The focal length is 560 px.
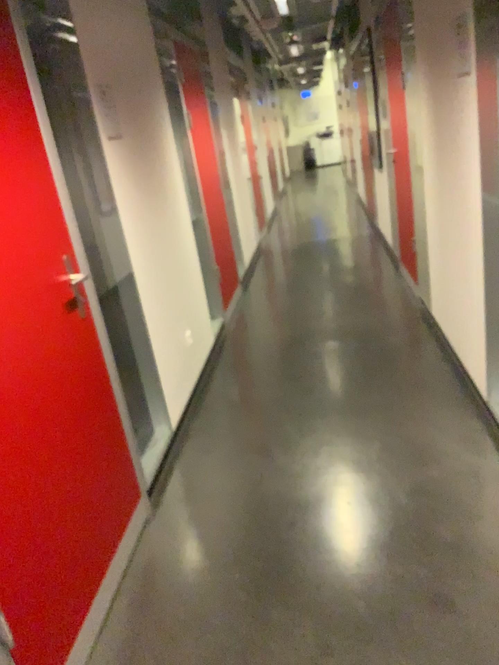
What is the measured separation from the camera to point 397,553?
1905 millimetres

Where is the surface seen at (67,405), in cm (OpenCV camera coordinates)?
(-58, 26, 179)

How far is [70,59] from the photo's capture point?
2.27 metres

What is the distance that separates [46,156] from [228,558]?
1.52 metres

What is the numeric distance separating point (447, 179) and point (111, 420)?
1.88 m

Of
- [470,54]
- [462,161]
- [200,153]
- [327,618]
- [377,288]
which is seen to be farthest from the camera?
[377,288]

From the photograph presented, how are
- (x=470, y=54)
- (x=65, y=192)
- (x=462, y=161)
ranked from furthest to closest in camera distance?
1. (x=462, y=161)
2. (x=470, y=54)
3. (x=65, y=192)

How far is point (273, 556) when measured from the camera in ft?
6.52

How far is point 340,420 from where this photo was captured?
9.17 ft

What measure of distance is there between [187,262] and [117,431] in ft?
5.03

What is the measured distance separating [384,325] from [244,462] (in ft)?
5.82

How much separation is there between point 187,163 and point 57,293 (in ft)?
7.76

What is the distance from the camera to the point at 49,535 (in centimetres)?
161

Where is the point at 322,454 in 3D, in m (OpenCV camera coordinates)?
(0.34, 0.59, 2.54)

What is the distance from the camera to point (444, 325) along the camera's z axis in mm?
3014

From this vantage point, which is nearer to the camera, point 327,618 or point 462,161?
point 327,618

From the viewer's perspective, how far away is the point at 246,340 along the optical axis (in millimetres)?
4062

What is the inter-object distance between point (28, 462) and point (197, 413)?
64.5 inches

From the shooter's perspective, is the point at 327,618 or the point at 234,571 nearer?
the point at 327,618

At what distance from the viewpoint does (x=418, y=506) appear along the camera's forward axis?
211 cm

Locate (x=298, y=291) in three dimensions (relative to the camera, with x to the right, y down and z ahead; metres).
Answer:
(0.45, -0.30, 4.95)

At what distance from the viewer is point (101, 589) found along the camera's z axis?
186 centimetres

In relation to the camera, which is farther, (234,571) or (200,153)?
(200,153)
